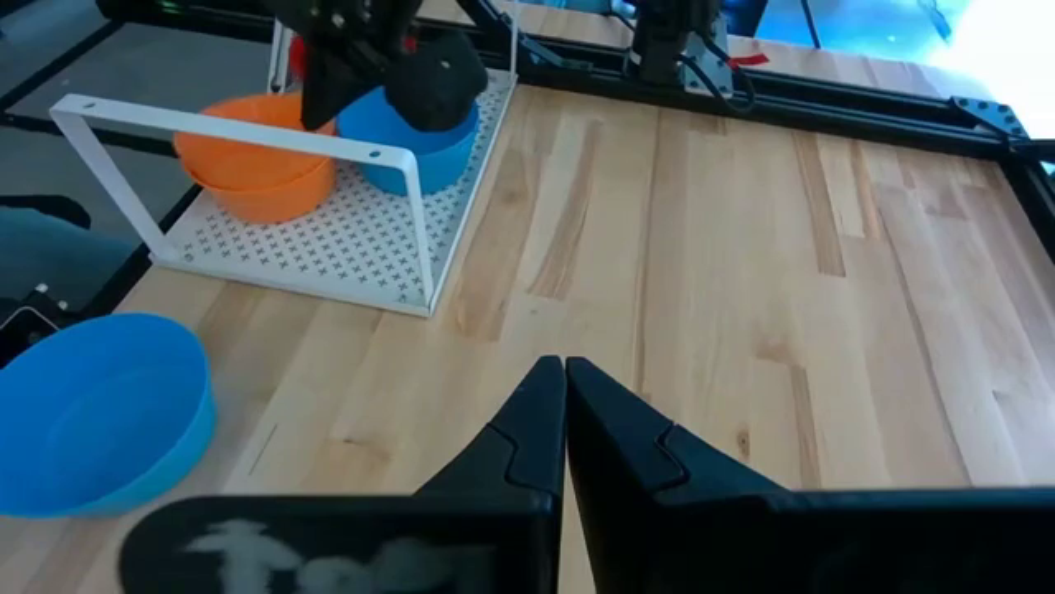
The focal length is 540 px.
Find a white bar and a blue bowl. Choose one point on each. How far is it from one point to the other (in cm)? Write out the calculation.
White bar: at (71, 122), depth ≈ 30.8 cm
Blue bowl: at (107, 419), depth ≈ 32.8 cm
Difference across the image ≈ 17.7 cm
Depth difference = 32.8 - 30.8 = 2.0 cm
Straight-line distance = sqrt(difference across the image^2 + depth difference^2) = sqrt(17.7^2 + 2.0^2) = 17.8 cm
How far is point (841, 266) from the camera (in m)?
0.45
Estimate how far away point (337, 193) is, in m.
0.46
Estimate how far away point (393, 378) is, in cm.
36.1
